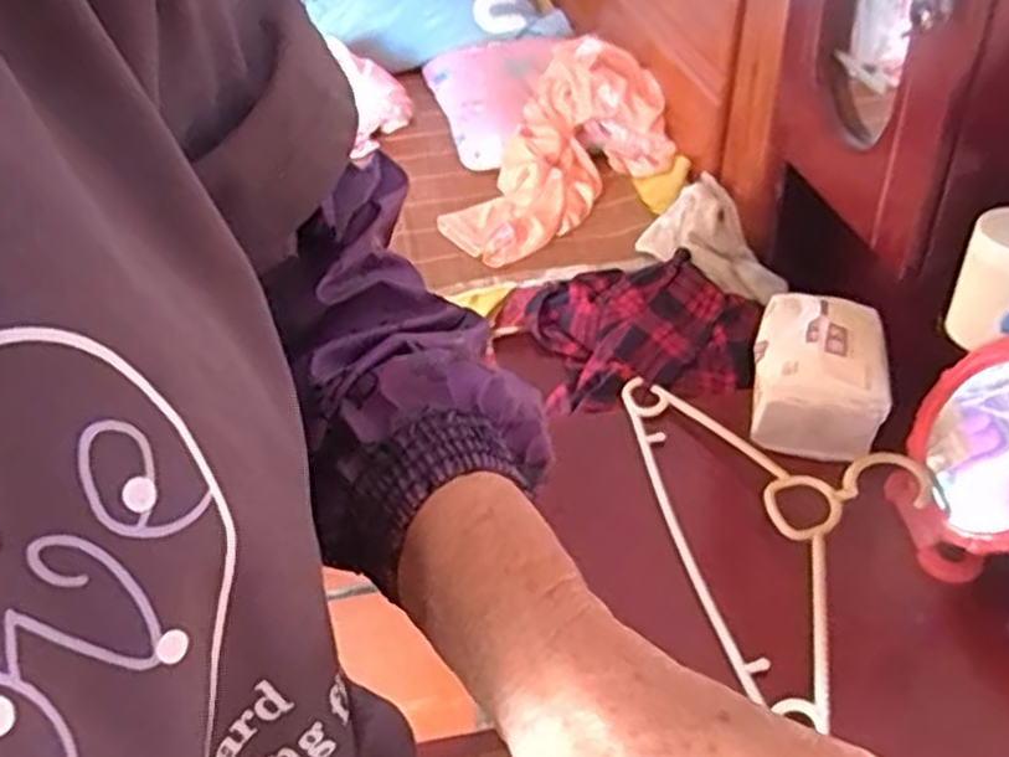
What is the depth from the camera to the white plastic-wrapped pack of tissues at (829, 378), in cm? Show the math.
Edges: (820, 295), (820, 461)
True span across the line of sight ≈ 14.0 cm
Apparent span = 461 - 295 = 166 px
Focal length ≈ 910 px
Distance from the camera = focal length * true span / apparent span = 910 * 14.0 / 166 = 76.7 cm
